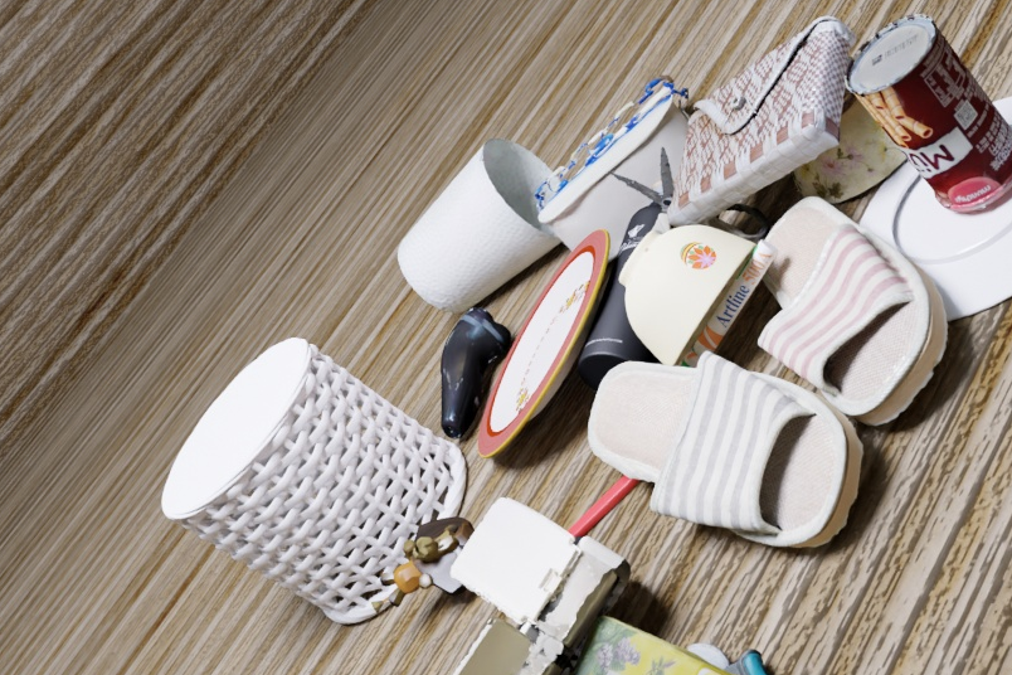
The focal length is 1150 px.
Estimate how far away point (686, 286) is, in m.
0.858
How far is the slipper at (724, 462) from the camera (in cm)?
78.9
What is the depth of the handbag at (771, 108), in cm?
93.0
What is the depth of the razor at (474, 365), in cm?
113.6
